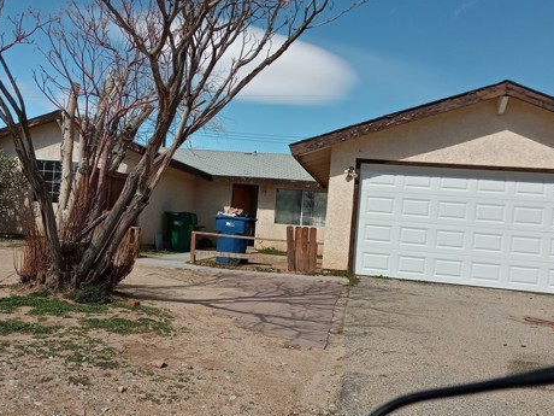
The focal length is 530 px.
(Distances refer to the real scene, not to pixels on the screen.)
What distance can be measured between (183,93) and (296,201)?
13.7m

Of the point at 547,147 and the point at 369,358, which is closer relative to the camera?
the point at 369,358

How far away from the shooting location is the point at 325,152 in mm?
13137

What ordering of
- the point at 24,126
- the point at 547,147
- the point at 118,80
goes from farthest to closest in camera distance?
the point at 547,147, the point at 118,80, the point at 24,126

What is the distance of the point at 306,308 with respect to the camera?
8136 millimetres

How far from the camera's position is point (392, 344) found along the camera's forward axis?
20.3 ft

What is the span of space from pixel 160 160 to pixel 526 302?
24.0 ft

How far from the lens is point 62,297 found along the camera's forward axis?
670cm

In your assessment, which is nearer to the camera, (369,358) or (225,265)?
(369,358)

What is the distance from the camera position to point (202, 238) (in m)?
21.3

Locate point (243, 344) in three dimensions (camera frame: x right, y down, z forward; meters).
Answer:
(-0.36, 1.46, 5.62)

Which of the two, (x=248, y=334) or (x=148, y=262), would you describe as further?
(x=148, y=262)

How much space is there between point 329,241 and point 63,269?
6.82m

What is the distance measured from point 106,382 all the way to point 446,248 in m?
9.24

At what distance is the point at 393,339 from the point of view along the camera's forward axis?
6423 millimetres

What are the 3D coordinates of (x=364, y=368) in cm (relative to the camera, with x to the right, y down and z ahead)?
(85, 157, 517)

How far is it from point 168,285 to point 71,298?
9.35ft

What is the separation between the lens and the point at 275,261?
50.5 feet

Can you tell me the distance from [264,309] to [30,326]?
3.43 m

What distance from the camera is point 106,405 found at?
11.4ft

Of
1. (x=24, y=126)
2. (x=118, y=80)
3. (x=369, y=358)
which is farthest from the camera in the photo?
(x=118, y=80)

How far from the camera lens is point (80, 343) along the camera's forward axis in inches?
193

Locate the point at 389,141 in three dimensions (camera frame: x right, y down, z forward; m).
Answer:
(2.53, -1.49, 12.18)
